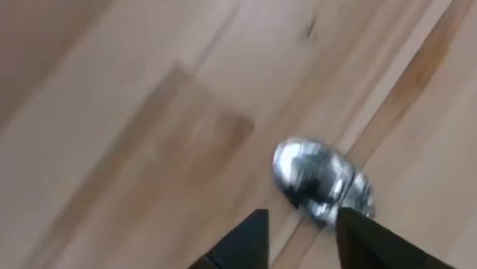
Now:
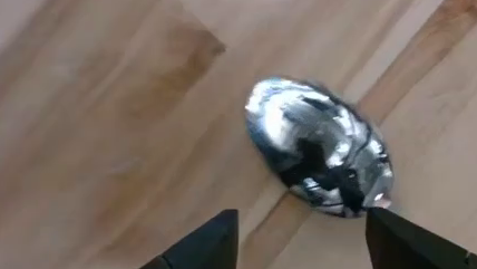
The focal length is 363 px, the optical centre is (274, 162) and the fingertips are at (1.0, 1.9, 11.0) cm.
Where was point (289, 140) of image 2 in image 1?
[304, 183]
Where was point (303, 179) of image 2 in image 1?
[313, 208]
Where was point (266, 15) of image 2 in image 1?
[281, 100]
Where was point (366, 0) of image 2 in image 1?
[347, 83]
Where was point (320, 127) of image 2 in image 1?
[324, 173]
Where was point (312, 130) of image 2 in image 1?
[319, 175]
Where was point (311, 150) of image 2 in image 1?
[317, 188]
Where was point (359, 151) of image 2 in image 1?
[349, 187]
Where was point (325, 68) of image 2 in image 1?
[324, 131]
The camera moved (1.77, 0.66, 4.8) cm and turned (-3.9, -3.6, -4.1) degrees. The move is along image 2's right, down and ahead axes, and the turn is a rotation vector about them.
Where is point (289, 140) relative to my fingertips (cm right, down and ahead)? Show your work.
In image 1: (304, 183)
Lens distortion: small
Without the rotation = (304, 183) rotated by (3.9, 3.6, 4.1) degrees = (326, 161)
Parallax in x = 326 − 289 = 37 px
Pixels from centre = 326 − 274 = 52 px
Depth = (focal length × move right − pixels from centre × move ahead) / parallax = (363 × 1.77 − 52 × 4.8) / 37 = (642.51 − 249.6) / 37 = 392.91 / 37 = 10.6 cm
Right of the camera = (x − centre x) × depth / focal length = (289 − 274) × 10.6 / 363 = 0.4 cm
Down from the camera = (y − centre y) × depth / focal length = (140 − 162) × 10.6 / 363 = -0.6 cm
From the fingertips = (right, down, depth) − fingertips = (0.4, -0.6, 10.6) − (1.0, 1.9, 11.0) = (-0.6, -2.5, -0.4) cm
Between the fingers? no
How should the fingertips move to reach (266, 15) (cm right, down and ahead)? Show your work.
In image 1: (281, 100)
Lens distortion: small
Without the rotation = (281, 100) rotated by (3.9, 3.6, 4.1) degrees = (310, 75)
Parallax in y = 75 − 15 = 60 px
Pixels from centre = 75 − 162 = -87 px
Depth = (focal length × move down − pixels from centre × move ahead) / parallax = (363 × 0.66 − (-87) × 4.8) / 60 = (239.58 − (-417.6)) / 60 = 657.18 / 60 = 11.0 cm
Right of the camera = (x − centre x) × depth / focal length = (266 − 274) × 11.0 / 363 = -0.2 cm
Down from the camera = (y − centre y) × depth / focal length = (15 − 162) × 11.0 / 363 = -4.5 cm
From the fingertips = (right, down, depth) − fingertips = (-0.2, -4.5, 11.0) − (1.0, 1.9, 11.0) = (-1.2, -6.4, 0.0) cm
Between the fingers? no
